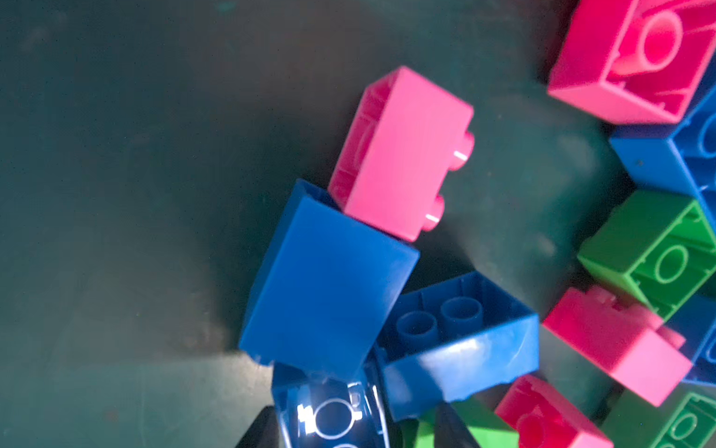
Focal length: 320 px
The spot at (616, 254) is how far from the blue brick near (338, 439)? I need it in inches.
Best guess: 4.3 in.
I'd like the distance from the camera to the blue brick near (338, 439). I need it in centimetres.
About 9.4 cm.
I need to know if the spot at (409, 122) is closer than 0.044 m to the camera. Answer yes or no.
no
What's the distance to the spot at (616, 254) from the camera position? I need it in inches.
I'd say 4.4 in.
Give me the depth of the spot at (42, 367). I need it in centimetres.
About 9.8 cm.
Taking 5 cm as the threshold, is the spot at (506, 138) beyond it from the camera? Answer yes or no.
yes
